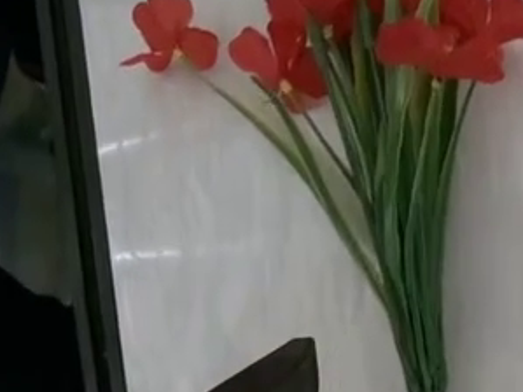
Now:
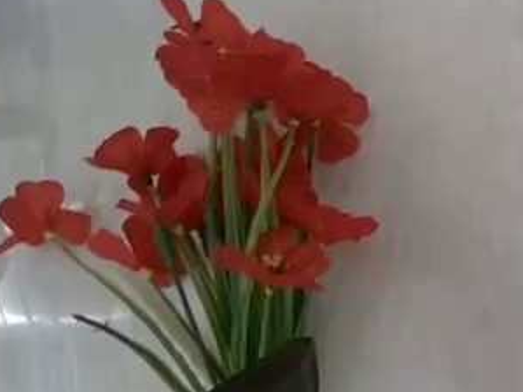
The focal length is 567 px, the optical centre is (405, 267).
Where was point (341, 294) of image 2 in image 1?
[486, 120]
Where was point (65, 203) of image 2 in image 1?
[193, 21]
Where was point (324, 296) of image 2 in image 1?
[467, 122]
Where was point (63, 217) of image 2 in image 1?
[191, 36]
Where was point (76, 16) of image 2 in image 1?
out of view
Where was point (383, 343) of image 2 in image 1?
out of view
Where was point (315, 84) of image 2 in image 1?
out of view
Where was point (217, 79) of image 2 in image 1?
out of view
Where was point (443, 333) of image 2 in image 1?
out of view
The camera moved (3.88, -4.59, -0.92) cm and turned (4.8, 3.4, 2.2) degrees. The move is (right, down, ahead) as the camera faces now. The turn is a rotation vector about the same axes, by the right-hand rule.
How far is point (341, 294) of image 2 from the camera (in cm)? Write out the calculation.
In image 1: (486, 120)
Lens distortion: small
Without the rotation = (486, 120) rotated by (-4.8, -3.4, -2.2) degrees = (446, 168)
Parallax in y = 168 - 294 = -126 px
Pixels from centre = 168 - 267 = -99 px
Depth = (focal length * move down - pixels from centre * move ahead) / parallax = (567 * (-4.59) - (-99) * (-0.92)) / (-126) = (-2602.53 - 91.08) / (-126) = -2693.61 / (-126) = 21.4 cm
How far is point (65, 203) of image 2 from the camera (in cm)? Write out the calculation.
In image 1: (193, 21)
Lens distortion: small
Without the rotation = (193, 21) rotated by (-4.8, -3.4, -2.2) degrees = (153, 79)
Parallax in y = 79 - 203 = -124 px
Pixels from centre = 79 - 267 = -188 px
Depth = (focal length * move down - pixels from centre * move ahead) / parallax = (567 * (-4.59) - (-188) * (-0.92)) / (-124) = (-2602.53 - 172.96) / (-124) = -2775.49 / (-124) = 22.4 cm
